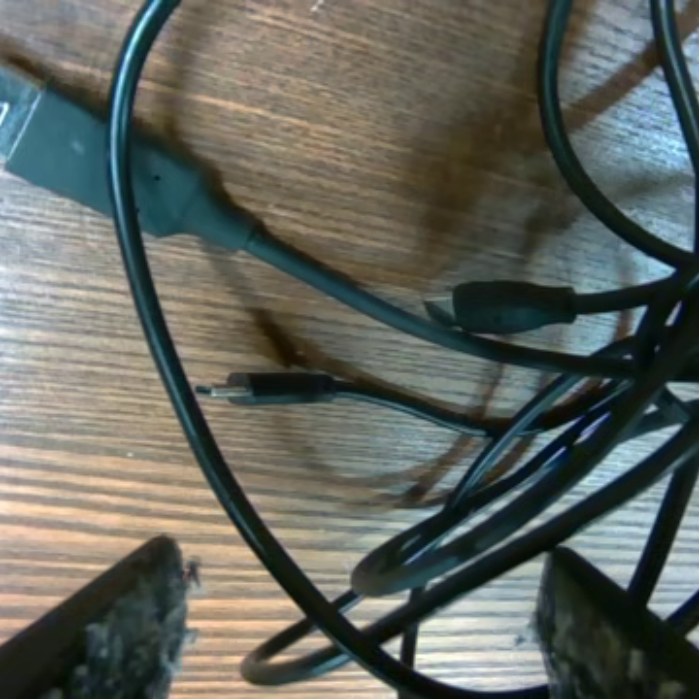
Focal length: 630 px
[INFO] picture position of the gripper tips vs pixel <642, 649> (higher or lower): higher
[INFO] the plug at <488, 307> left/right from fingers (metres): right: 0.025
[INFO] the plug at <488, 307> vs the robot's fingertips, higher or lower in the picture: higher
